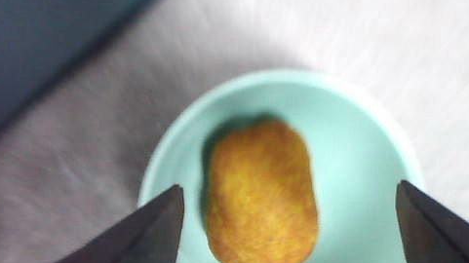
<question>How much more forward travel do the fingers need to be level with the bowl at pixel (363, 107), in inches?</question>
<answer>About 3.4 inches along the axis.</answer>
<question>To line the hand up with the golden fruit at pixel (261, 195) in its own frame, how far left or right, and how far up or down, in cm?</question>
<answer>It's 1.4 centimeters left and 4.1 centimeters down.</answer>
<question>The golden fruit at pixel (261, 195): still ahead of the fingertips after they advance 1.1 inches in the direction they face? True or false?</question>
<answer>True.</answer>
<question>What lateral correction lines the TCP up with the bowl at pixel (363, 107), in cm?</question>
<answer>For the bowl at pixel (363, 107): 3.3 centimeters right.</answer>
